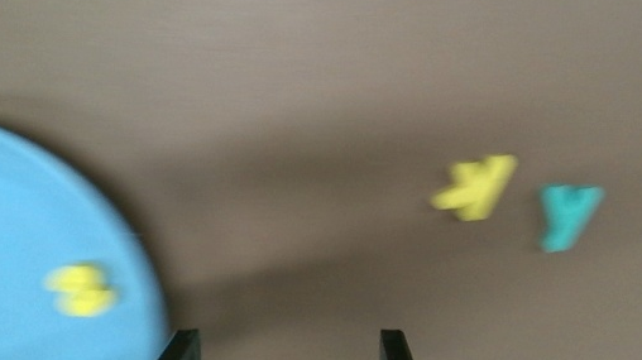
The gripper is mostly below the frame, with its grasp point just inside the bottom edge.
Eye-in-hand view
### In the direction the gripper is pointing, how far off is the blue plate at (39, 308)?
roughly 2.3 inches

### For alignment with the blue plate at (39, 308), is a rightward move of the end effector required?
no

